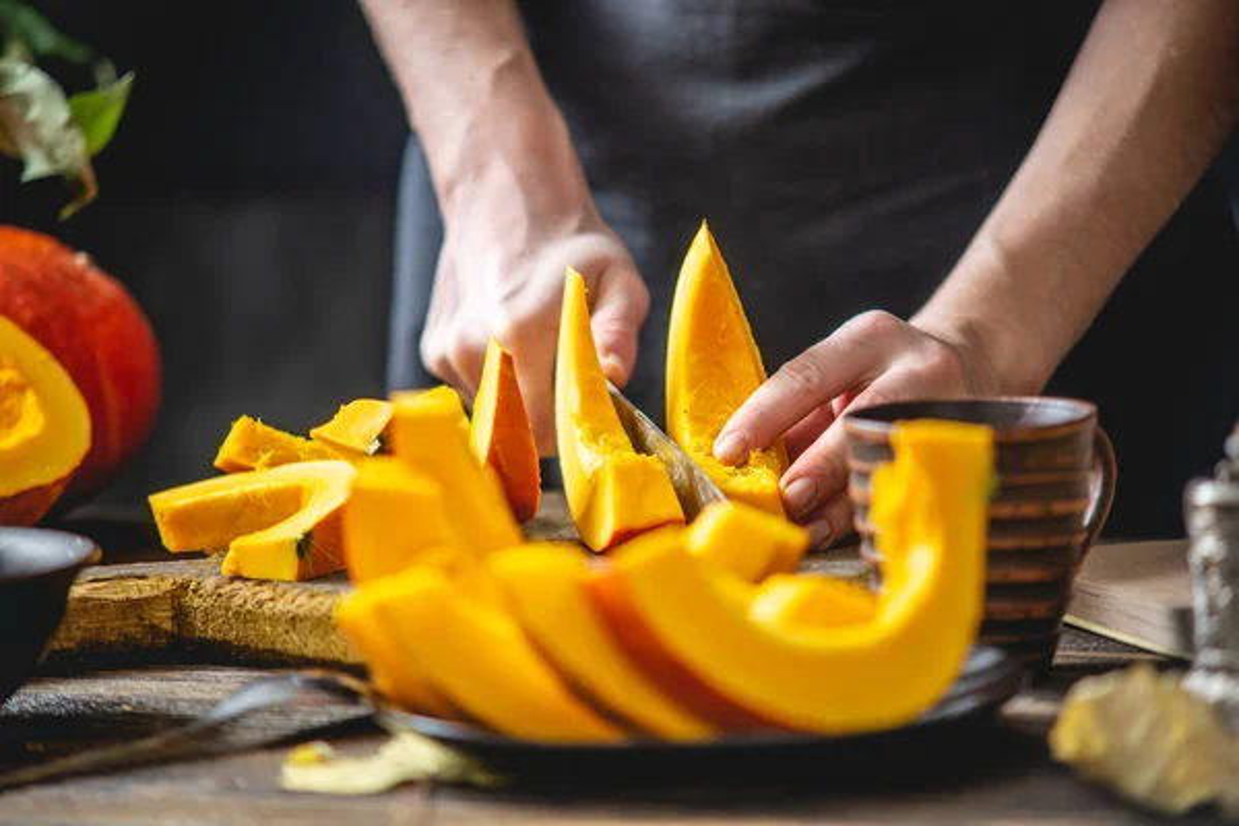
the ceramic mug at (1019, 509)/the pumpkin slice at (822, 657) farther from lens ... ceramic mug
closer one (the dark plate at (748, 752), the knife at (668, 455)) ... dark plate
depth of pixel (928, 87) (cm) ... 144.1
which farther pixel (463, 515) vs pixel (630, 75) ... pixel (630, 75)
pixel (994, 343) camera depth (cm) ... 123.7
